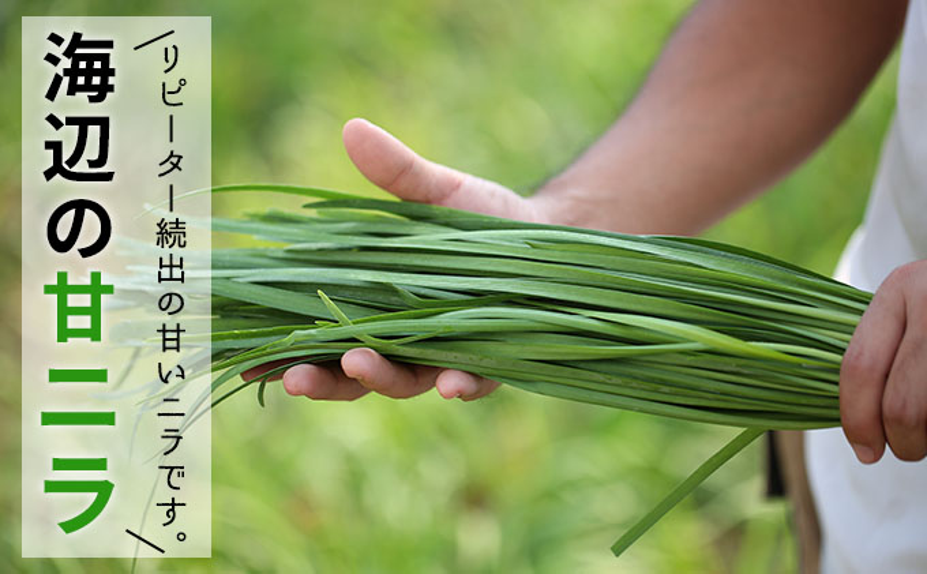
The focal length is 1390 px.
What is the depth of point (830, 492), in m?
0.807
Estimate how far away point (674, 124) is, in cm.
83.4
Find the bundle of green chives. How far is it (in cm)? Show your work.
Location: (539, 311)
Edges: (217, 267), (839, 355)
Span in the image = √((839 - 217)² + (355 - 267)²) = 628 px
Real span ≈ 31.0 cm
Depth = focal length · real span / span in the image = 1390 · 31.0 / 628 = 68.6 cm
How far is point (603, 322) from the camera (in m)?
0.670
